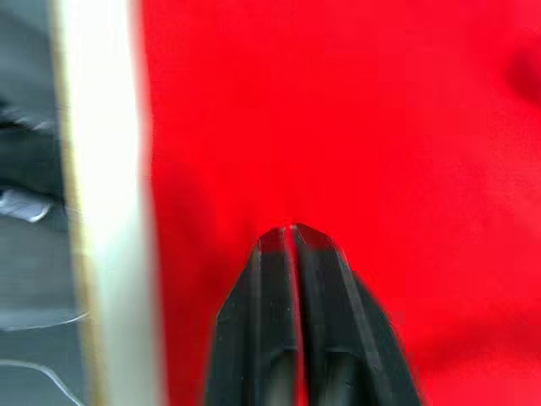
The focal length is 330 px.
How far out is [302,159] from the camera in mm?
153

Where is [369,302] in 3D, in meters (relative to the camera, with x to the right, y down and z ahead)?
(0.021, 0.020, 0.066)

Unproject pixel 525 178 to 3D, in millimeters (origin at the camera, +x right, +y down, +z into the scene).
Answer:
(130, -12, 163)

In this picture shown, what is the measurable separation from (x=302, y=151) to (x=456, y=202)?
0.256 ft

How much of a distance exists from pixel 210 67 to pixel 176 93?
0.072 ft

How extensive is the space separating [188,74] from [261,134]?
0.047 m

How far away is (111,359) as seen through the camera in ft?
0.391

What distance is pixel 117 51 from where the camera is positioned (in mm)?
154

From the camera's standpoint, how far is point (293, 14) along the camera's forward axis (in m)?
0.173

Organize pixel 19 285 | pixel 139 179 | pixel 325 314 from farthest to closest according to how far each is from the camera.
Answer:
pixel 19 285 > pixel 139 179 > pixel 325 314

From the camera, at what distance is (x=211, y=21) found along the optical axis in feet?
0.545

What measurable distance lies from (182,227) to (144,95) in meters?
0.066

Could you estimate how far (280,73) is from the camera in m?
0.165

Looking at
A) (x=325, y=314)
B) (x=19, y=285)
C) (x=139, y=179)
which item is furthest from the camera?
(x=19, y=285)

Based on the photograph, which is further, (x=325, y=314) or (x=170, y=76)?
(x=170, y=76)

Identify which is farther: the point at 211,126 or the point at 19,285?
the point at 19,285

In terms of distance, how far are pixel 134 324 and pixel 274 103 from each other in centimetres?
11.4

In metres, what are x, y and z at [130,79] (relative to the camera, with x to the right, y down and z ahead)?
(-0.064, -0.057, 0.153)

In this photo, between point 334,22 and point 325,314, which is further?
point 334,22

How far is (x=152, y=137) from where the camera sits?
14.7 centimetres

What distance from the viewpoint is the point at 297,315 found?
0.063m

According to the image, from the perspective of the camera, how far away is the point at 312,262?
2.85 inches

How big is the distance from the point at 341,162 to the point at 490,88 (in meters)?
0.104
